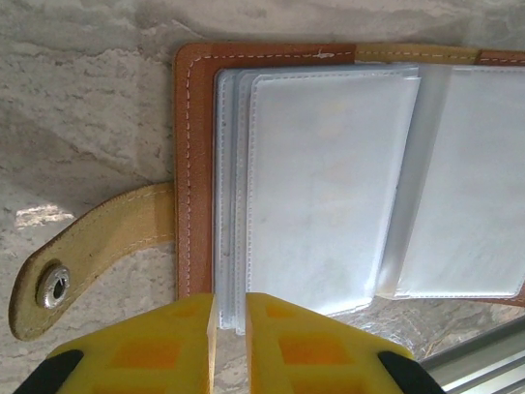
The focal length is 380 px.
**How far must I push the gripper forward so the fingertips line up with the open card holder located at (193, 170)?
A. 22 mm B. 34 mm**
B

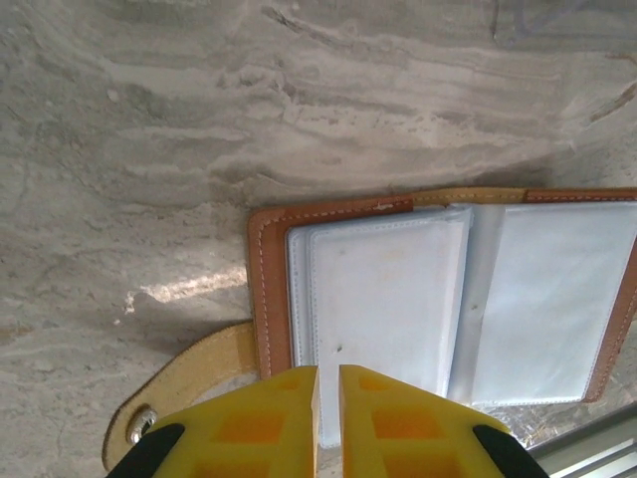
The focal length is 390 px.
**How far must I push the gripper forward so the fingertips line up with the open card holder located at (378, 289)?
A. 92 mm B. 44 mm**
B

